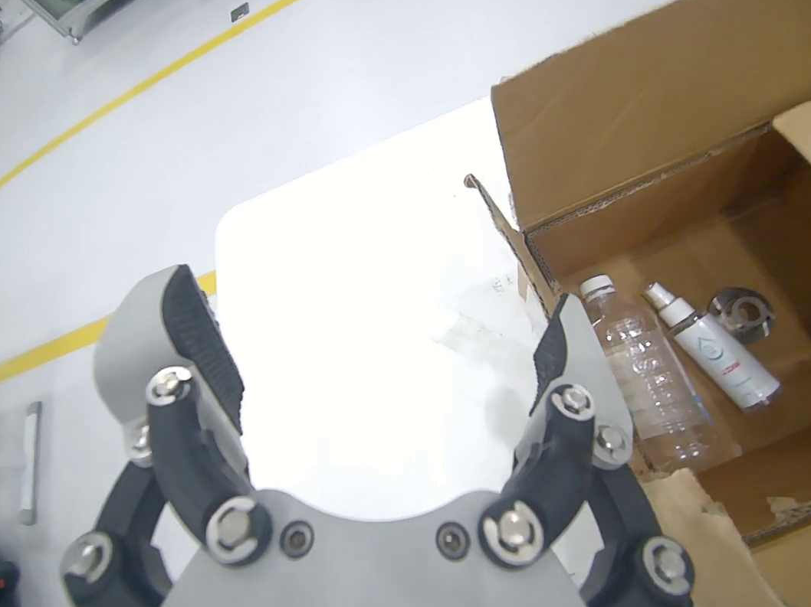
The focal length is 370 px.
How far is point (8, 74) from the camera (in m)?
2.946
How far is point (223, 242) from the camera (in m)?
0.603
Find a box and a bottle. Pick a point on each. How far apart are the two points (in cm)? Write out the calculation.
Box: pixel (702, 148), depth ~ 25.6 cm
Bottle: pixel (726, 361), depth ~ 31.2 cm
Offset across the image ~ 18.6 cm
Depth offset = 31.2 - 25.6 = 5.6 cm
Distance = sqrt(offset across the image**2 + depth offset**2) = sqrt(18.6**2 + 5.6**2) = 19.4 cm
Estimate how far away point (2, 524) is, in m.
1.331
